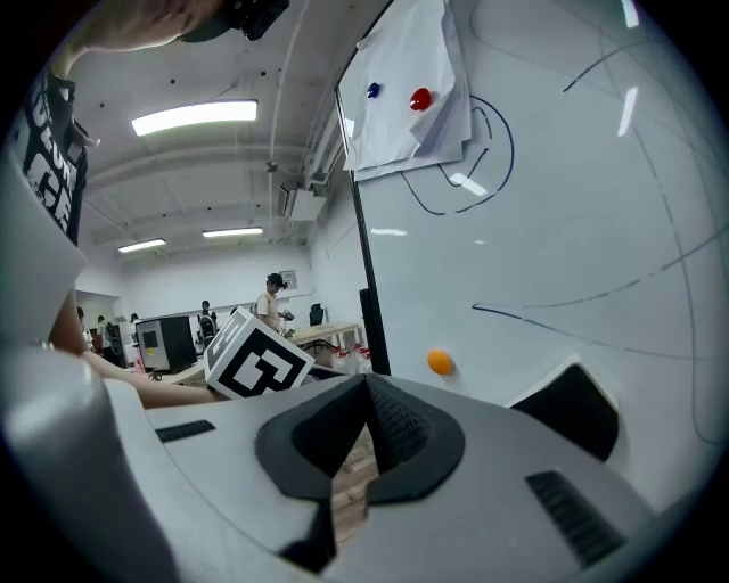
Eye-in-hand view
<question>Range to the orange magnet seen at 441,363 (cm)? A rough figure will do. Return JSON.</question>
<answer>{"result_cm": 17}</answer>
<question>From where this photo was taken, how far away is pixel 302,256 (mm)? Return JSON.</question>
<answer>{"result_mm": 4420}</answer>
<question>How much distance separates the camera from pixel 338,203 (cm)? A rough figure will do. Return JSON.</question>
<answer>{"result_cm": 265}</answer>
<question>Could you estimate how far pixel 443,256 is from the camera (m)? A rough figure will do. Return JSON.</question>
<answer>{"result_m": 0.16}</answer>
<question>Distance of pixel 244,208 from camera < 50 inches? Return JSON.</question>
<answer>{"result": false}</answer>
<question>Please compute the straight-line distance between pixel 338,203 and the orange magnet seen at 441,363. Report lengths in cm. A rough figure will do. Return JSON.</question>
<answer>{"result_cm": 297}</answer>
